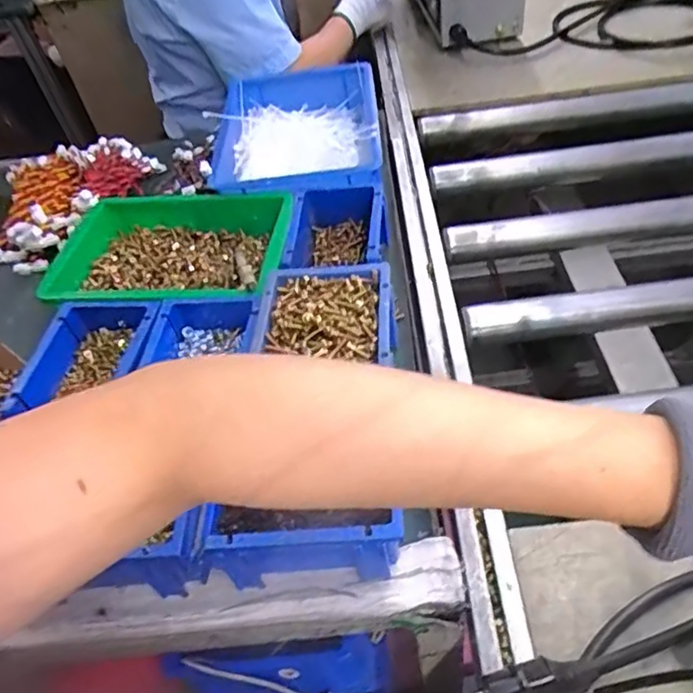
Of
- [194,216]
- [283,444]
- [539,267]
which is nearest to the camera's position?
[283,444]

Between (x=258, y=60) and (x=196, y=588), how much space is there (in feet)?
2.904

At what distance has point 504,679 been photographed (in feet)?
1.246

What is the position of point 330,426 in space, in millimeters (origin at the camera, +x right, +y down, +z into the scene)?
(-6, 32, 239)

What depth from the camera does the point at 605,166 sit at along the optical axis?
33.68 inches

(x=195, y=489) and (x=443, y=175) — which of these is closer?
(x=195, y=489)

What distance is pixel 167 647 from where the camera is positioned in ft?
1.478

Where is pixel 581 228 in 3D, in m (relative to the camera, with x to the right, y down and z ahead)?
(0.307, -0.154, 0.771)

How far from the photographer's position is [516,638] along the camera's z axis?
427 millimetres

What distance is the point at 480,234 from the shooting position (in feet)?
2.508

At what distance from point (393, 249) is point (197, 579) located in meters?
0.423

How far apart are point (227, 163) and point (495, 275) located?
546 mm

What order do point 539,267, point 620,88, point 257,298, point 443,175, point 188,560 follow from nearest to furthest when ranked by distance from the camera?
point 188,560 < point 257,298 < point 443,175 < point 620,88 < point 539,267

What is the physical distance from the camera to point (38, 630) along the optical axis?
1.456 ft

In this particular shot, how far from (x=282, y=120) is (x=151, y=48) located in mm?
375

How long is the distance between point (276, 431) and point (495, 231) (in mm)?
601

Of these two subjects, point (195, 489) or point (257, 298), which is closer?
point (195, 489)

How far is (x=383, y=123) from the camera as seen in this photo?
93.2cm

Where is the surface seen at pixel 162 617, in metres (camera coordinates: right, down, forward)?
(-0.137, 0.203, 0.446)

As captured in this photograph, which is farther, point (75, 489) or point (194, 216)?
point (194, 216)

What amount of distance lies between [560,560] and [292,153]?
25.02 inches

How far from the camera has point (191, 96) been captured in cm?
112.3

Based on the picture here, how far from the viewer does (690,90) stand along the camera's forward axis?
947mm
